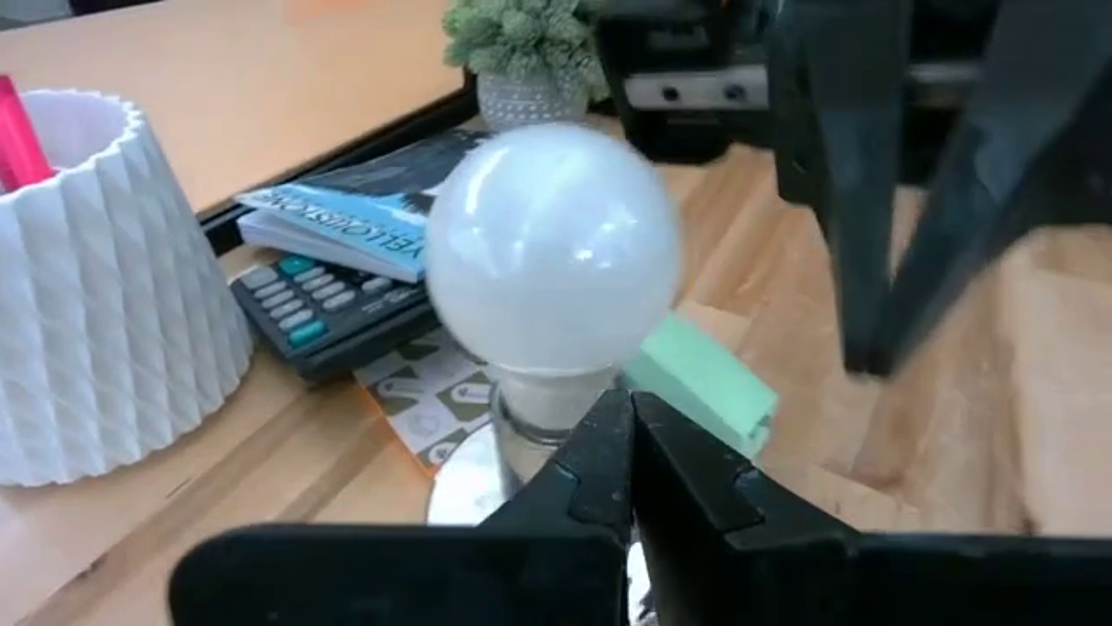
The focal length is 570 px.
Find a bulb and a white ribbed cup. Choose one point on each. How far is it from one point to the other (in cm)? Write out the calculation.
Bulb: at (553, 219), depth ≈ 10.9 cm
White ribbed cup: at (125, 336), depth ≈ 20.5 cm
Offset in the image plane ≈ 16.1 cm
Depth offset = 20.5 - 10.9 = 9.6 cm
Distance = √(offset in the image plane² + depth offset²) = √(16.1² + 9.6²) = 18.7 cm
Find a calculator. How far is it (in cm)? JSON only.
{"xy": [334, 313], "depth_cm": 27.2}
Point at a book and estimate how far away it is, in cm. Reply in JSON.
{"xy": [344, 216], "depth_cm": 32.6}
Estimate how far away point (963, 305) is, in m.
0.314
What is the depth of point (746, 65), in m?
0.154
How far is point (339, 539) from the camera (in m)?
0.034
